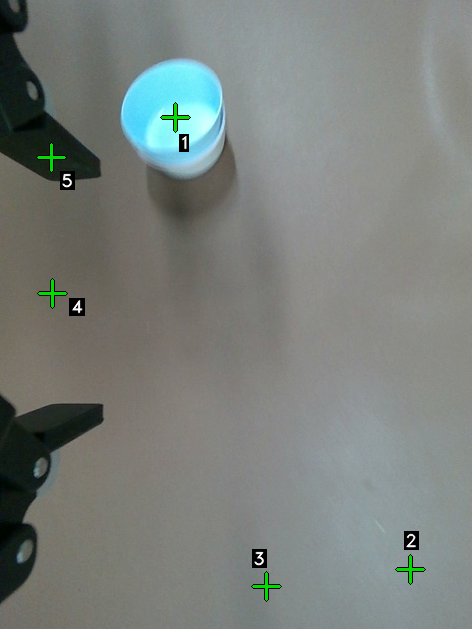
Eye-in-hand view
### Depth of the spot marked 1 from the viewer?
Around 46 centimetres.

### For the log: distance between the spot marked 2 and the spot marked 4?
Around 53 centimetres.

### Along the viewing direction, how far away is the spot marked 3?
Around 41 centimetres.

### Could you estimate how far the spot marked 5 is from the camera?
Around 13 centimetres.

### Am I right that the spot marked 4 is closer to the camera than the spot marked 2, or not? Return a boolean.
False

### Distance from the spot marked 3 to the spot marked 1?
Around 55 centimetres.

